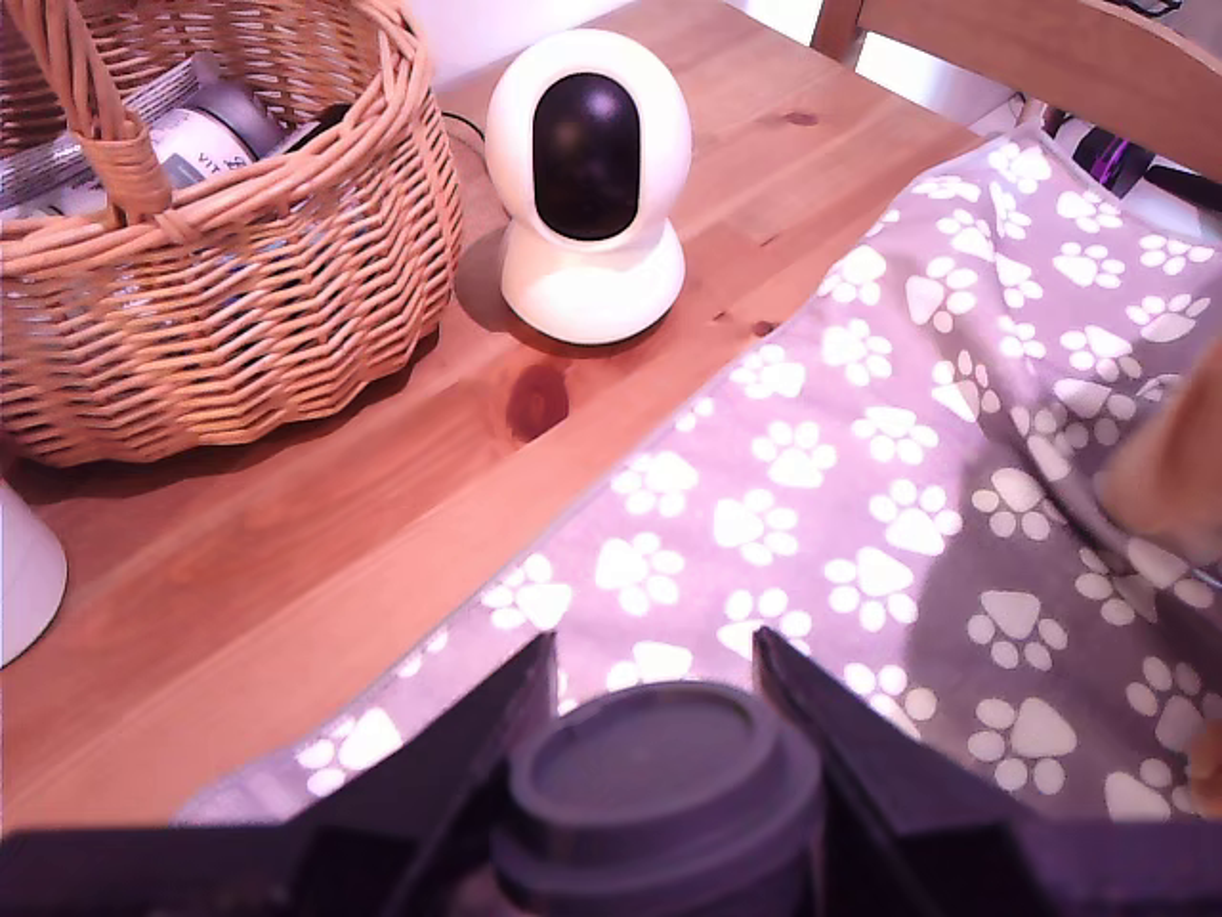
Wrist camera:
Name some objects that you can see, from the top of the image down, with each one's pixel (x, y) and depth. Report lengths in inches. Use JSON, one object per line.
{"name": "wooden chair", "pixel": [1114, 67], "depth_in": 19.4}
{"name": "white cylindrical container", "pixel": [224, 127], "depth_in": 14.5}
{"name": "white security camera", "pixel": [589, 148], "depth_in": 12.0}
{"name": "wicker basket", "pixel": [233, 308], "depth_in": 10.8}
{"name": "paw print cloth", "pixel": [894, 482], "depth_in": 13.2}

